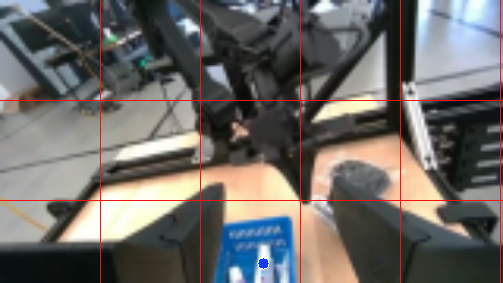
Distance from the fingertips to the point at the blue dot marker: 26 cm.
